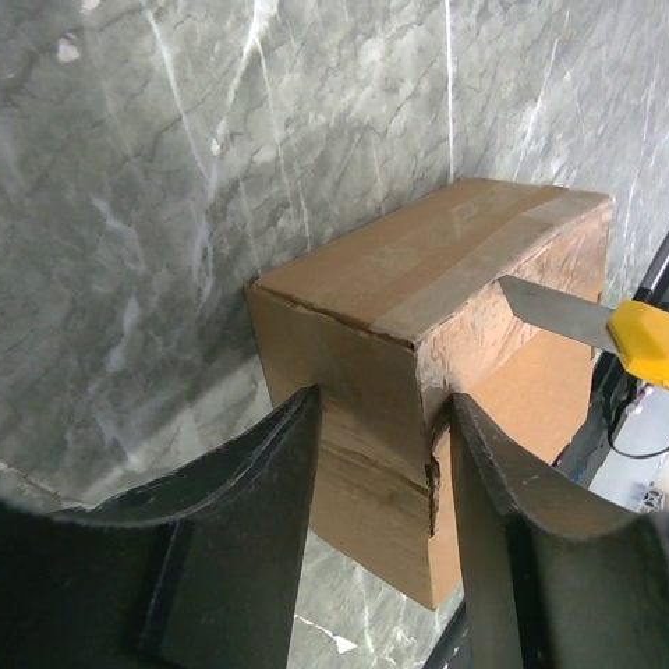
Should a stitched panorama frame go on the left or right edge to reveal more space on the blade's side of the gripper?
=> right
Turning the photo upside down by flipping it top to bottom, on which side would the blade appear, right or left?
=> right
